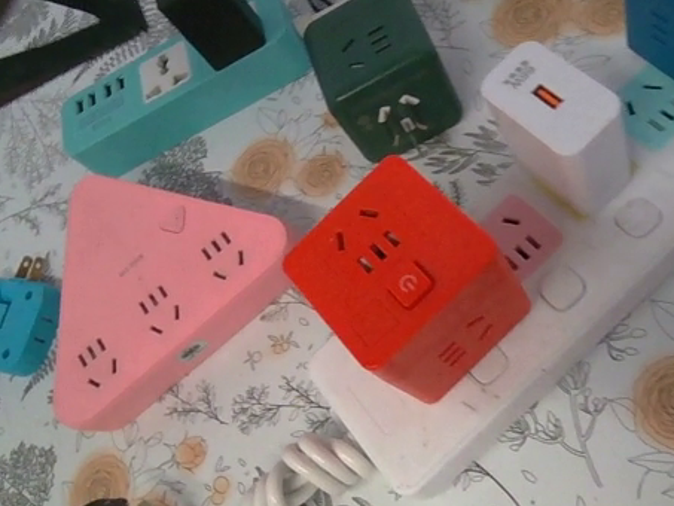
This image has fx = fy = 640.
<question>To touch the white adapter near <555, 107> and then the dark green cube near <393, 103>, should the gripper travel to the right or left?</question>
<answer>Left.</answer>
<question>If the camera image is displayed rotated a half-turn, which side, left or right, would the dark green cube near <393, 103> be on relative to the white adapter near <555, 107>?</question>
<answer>Right.</answer>
